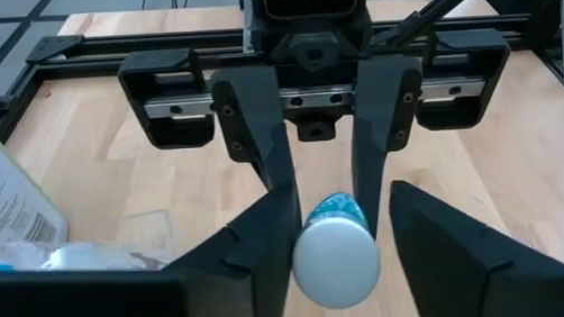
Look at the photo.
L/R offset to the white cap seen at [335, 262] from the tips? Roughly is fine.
Left 3 mm.
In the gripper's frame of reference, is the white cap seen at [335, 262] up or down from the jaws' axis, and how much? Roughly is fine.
Down 7 mm.
